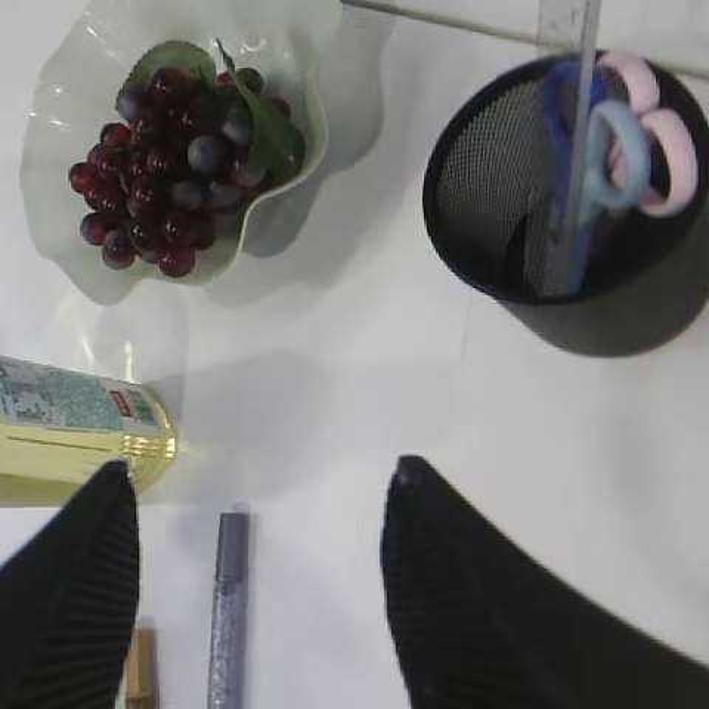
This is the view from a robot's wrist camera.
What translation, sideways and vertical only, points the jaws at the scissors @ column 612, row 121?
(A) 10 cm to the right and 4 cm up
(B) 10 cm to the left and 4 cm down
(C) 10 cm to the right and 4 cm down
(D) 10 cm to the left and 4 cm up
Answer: A
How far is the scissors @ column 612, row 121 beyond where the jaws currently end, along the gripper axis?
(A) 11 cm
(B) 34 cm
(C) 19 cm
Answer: A
